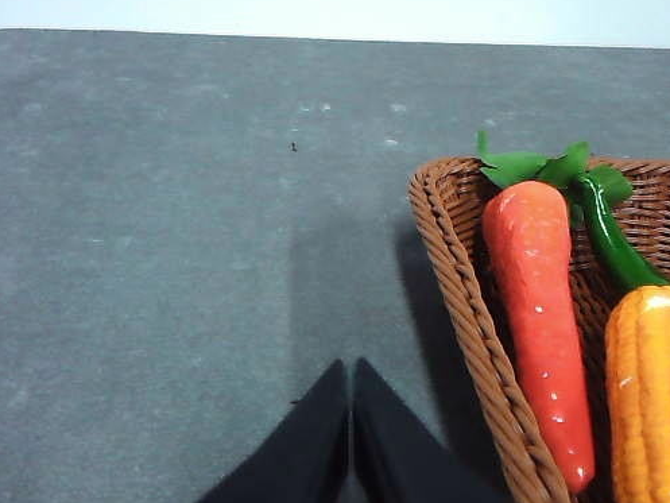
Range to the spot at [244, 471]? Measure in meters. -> 0.085
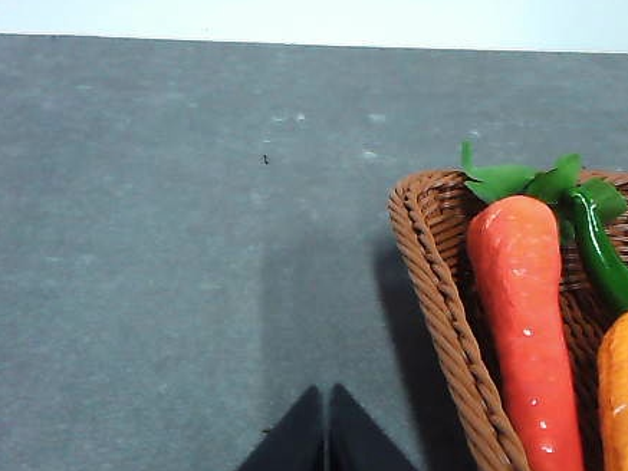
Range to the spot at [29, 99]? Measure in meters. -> 0.551
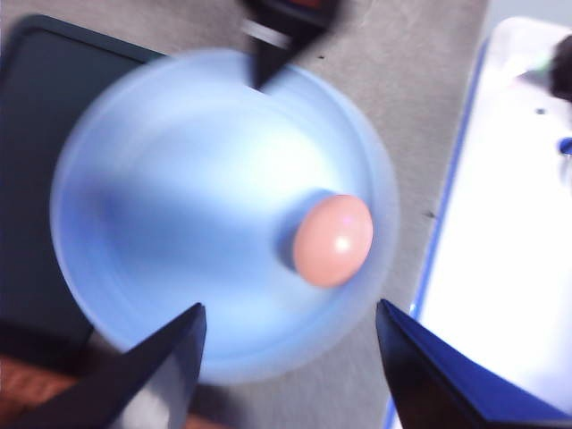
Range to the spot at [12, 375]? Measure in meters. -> 0.244
